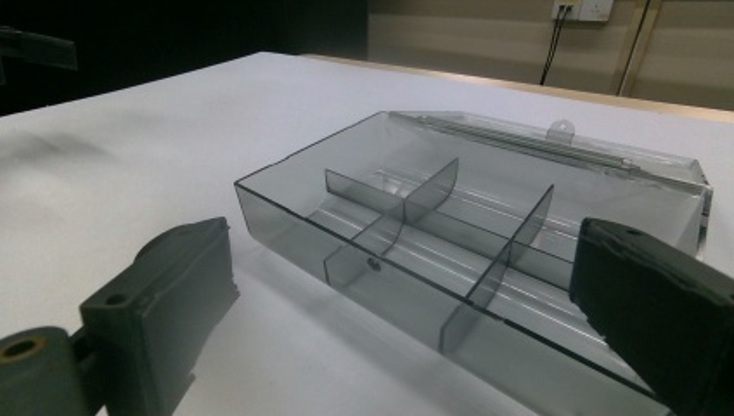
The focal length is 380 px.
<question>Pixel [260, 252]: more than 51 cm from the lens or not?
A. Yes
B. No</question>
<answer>B</answer>
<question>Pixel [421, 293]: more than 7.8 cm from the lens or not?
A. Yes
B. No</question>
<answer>A</answer>
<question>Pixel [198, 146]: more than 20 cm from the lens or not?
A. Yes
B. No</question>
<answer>A</answer>
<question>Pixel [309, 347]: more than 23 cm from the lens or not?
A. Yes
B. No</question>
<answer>B</answer>
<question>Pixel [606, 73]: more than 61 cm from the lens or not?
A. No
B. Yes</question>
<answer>B</answer>
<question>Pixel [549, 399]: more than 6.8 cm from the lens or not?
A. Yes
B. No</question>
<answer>A</answer>
